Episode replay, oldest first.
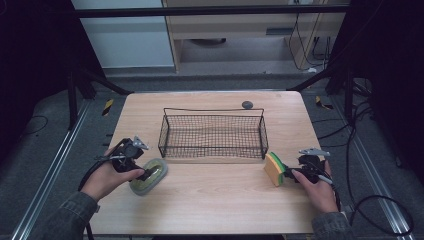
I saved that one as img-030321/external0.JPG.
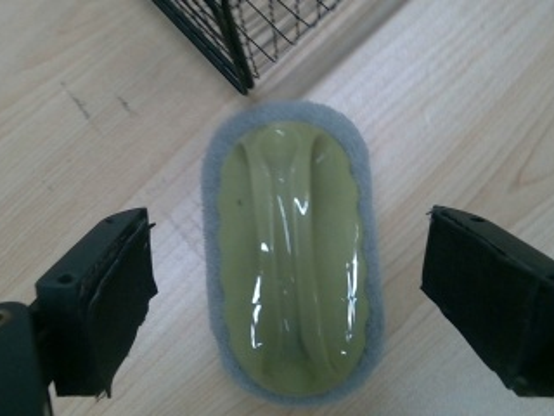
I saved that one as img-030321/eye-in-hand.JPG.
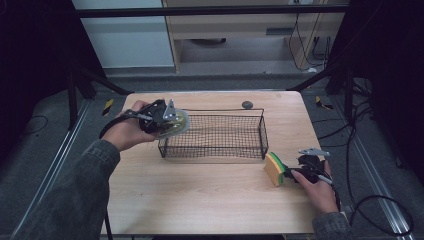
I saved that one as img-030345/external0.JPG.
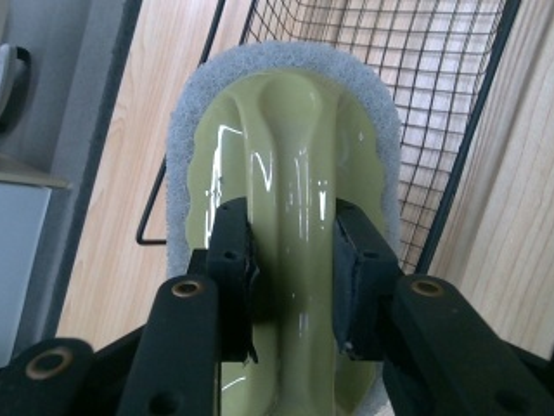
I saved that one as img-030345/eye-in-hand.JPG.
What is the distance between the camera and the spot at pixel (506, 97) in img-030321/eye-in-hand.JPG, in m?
Close to 0.194 m.
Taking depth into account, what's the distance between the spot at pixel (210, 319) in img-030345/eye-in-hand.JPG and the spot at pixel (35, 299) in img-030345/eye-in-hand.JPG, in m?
Around 1.616 m, point to point.
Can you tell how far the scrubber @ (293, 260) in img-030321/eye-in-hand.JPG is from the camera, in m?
Roughly 0.153 m.
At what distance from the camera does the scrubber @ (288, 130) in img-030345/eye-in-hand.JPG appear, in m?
Roughly 0.092 m.
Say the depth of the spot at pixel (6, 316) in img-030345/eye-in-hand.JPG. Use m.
1.279 m.
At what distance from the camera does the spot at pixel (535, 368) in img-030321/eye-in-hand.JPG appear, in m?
It's about 0.072 m away.
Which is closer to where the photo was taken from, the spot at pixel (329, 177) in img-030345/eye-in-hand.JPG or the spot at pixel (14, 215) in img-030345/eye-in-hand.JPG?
I'd say the spot at pixel (329, 177) in img-030345/eye-in-hand.JPG.
